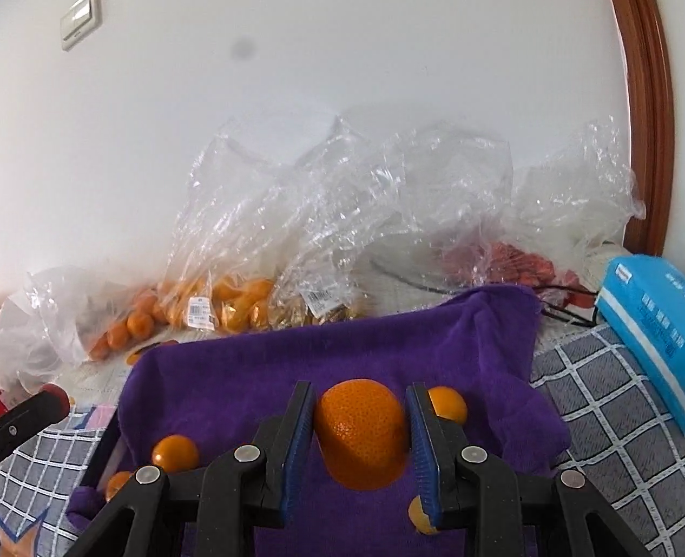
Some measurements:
How far from the camera would you say the spot at pixel (513,255) is in millimetres?
I'd say 318 mm.
Depth order question: does the spot at pixel (124,163) come after the spot at pixel (454,85) going away from the camera?
yes
Between the spot at pixel (176,111) and the spot at pixel (135,426), which is nearer the lens?
The spot at pixel (135,426) is the nearer one.
For this image, determine the depth of the spot at pixel (297,210). Measure in millimetres.
351 mm, roughly.
Judge whether the spot at pixel (105,399) lies more than 700 mm away from the camera.
no
Quick check: how far is the spot at pixel (135,426) from the spot at pixel (124,163) in millimetres?
They're about 357 mm apart.
